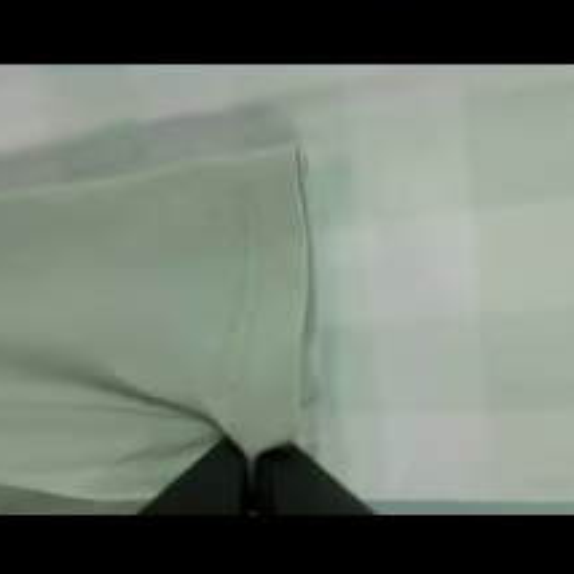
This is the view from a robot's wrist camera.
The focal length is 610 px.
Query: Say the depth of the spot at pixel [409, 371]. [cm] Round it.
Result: 24 centimeters
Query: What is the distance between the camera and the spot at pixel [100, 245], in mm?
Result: 243 millimeters
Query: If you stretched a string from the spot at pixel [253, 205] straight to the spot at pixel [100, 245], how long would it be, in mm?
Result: 64 millimeters
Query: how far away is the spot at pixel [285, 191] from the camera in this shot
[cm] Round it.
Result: 23 centimeters
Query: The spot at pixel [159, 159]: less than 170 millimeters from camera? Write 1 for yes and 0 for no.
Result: 0
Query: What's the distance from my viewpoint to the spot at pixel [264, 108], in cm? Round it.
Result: 23 centimeters
